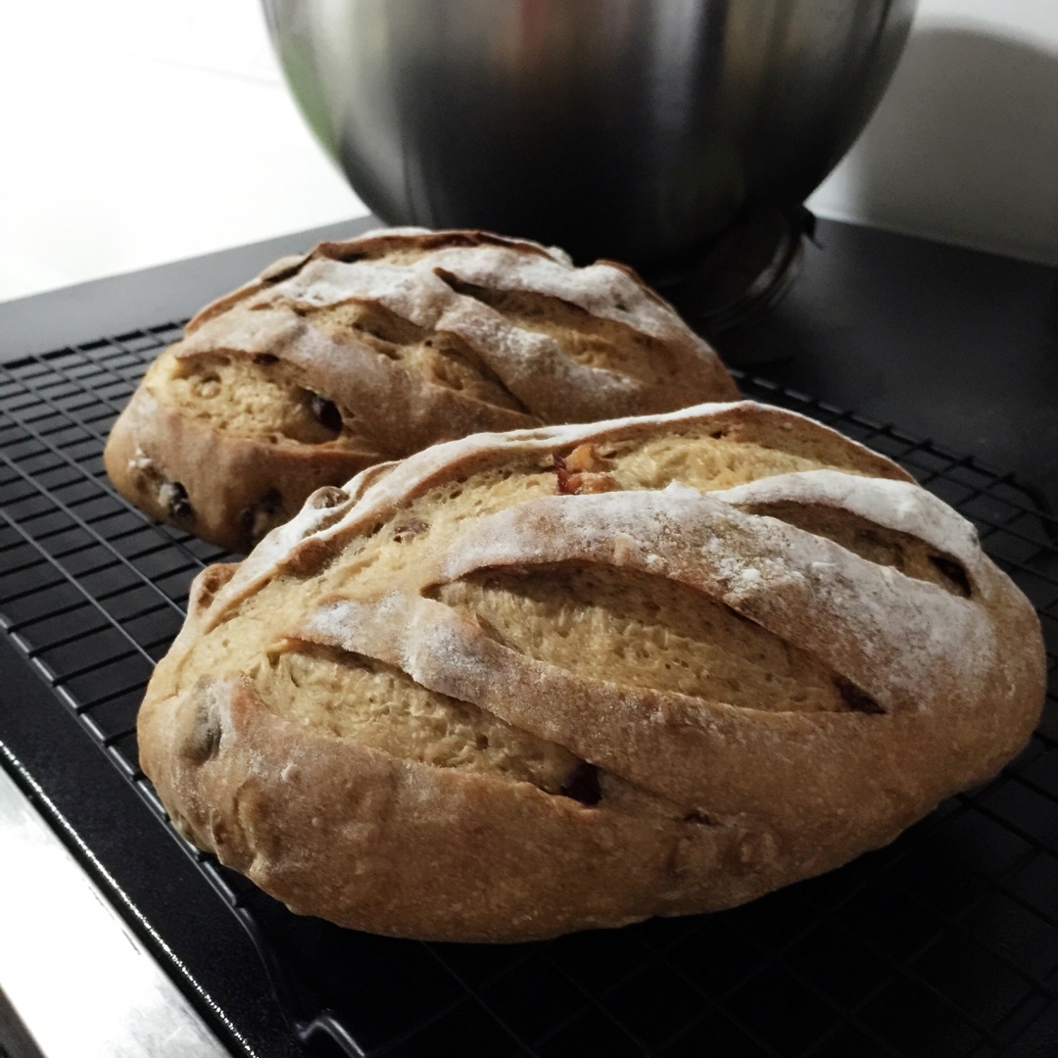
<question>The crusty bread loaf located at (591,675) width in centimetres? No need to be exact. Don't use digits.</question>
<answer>eleven centimetres</answer>
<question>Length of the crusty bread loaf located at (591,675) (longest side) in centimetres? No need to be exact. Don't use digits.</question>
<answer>twenty centimetres</answer>
